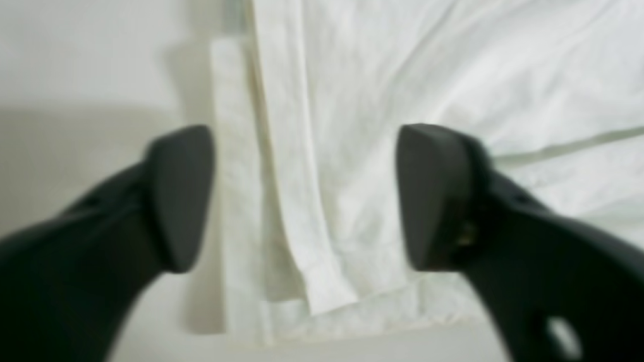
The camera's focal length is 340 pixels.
**Question:** Which is at less depth: the surface at 430,319 or the surface at 334,26?
[a] the surface at 430,319
[b] the surface at 334,26
**Answer:** [b] the surface at 334,26

**Question:** Which of the surface at 504,268 and the surface at 249,158 is the camera farther from?
[a] the surface at 249,158
[b] the surface at 504,268
**Answer:** [a] the surface at 249,158

**Question:** The surface at 341,231 closer than 310 millimeters to the lens?
[a] Yes
[b] No
**Answer:** [a] Yes

